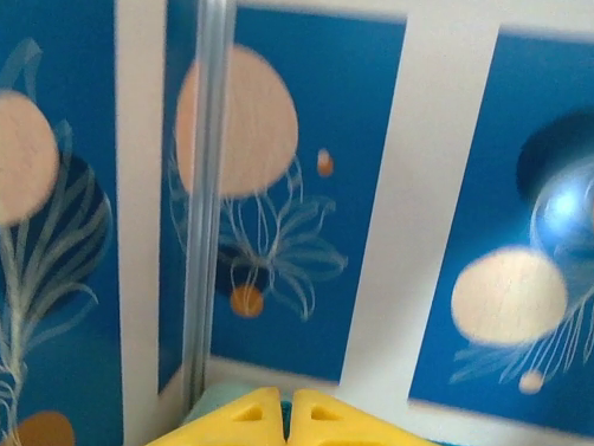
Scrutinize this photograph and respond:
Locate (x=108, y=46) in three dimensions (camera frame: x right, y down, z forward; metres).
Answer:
(-0.189, -0.176, 0.465)

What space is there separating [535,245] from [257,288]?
450 mm

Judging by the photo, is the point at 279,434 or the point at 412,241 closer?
the point at 279,434

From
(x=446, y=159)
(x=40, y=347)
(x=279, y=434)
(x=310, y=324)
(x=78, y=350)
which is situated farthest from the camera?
(x=310, y=324)

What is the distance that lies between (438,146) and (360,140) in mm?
115

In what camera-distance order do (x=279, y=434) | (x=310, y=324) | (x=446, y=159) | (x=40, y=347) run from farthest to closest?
(x=310, y=324)
(x=446, y=159)
(x=40, y=347)
(x=279, y=434)

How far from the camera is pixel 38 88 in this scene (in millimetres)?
378

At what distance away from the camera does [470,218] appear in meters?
0.72

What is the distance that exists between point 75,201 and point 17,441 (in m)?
0.23

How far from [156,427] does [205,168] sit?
0.43 meters

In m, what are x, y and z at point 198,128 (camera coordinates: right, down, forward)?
(-0.152, -0.145, 0.718)

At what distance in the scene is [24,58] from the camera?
35.8 cm

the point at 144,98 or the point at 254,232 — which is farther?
the point at 254,232

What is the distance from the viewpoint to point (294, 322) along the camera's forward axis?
81.8 cm

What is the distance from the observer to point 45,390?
44.7cm

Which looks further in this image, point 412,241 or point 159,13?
point 412,241

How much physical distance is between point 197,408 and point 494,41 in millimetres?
733

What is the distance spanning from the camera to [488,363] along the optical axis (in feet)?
2.55

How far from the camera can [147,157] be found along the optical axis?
58.6 centimetres

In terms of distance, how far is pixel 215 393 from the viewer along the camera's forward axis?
83.1 cm

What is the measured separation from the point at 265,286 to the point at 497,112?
0.45 meters

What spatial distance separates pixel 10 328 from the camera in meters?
0.39

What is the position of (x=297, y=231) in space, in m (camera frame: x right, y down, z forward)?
(0.000, 0.014, 0.772)
